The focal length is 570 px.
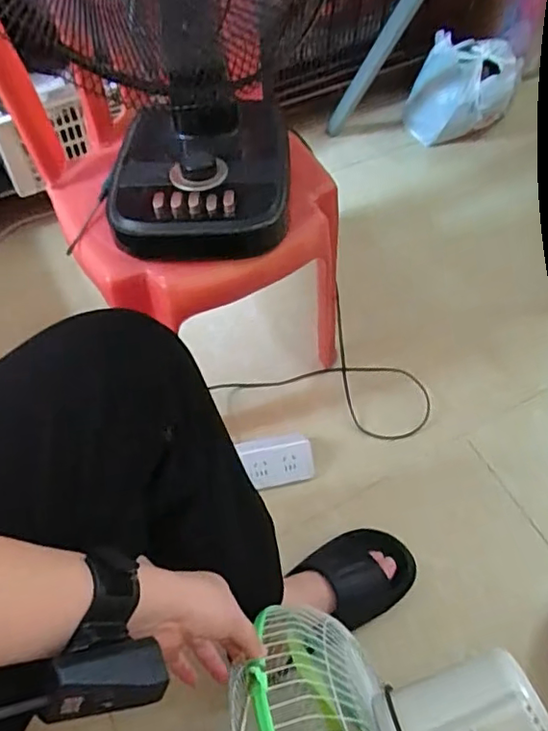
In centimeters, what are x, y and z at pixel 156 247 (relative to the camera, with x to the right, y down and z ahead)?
(-12.3, -12.3, 59.8)

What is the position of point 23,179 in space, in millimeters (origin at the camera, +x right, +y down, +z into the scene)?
(-404, -300, 925)

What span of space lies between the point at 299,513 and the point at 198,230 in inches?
16.53

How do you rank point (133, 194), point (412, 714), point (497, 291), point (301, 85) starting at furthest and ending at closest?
point (301, 85) > point (497, 291) > point (133, 194) > point (412, 714)

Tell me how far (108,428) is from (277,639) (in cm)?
28.6

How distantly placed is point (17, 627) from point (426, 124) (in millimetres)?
1178

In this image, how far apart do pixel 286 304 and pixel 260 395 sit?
16.6cm

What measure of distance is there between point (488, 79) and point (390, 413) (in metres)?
0.72

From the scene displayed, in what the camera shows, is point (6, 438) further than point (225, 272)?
No

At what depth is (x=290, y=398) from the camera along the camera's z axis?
892mm

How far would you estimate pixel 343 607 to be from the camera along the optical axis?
689 millimetres

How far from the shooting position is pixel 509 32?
4.100 ft

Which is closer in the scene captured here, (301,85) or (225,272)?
(225,272)

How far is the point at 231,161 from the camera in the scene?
64.1 centimetres

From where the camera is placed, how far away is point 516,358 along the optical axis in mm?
952

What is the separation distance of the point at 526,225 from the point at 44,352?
0.94 metres

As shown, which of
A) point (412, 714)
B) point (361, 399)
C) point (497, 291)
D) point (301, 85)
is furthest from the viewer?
point (301, 85)

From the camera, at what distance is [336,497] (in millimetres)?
813

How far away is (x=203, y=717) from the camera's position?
677mm

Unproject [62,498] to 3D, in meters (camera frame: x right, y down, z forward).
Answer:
(-0.151, 0.095, 0.410)

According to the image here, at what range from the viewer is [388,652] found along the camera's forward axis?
708 mm

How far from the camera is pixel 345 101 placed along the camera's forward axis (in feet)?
3.76

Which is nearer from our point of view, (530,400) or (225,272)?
(225,272)
